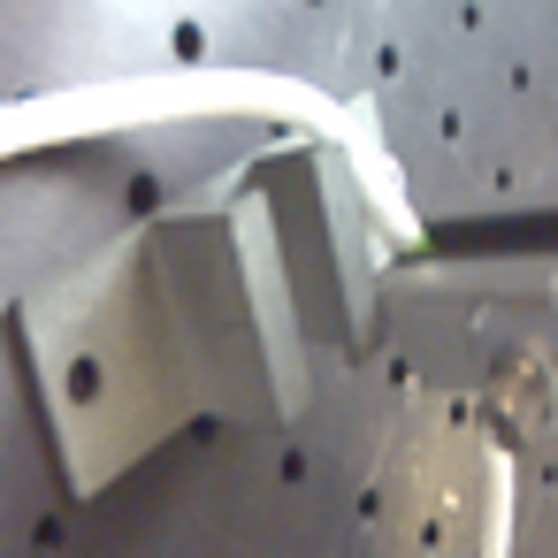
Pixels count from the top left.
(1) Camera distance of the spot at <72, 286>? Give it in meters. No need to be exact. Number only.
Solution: 0.13
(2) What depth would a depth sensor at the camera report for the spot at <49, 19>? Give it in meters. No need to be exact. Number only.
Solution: 0.13
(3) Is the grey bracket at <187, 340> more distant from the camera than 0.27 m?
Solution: no
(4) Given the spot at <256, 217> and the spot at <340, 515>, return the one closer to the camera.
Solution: spot at <256, 217>
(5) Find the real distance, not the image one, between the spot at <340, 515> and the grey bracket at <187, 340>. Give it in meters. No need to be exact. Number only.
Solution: 0.06
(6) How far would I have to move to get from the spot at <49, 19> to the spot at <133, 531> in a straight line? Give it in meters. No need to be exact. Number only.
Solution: 0.07
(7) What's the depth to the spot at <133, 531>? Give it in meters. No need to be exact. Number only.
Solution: 0.15
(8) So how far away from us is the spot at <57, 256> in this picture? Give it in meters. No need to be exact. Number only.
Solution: 0.14
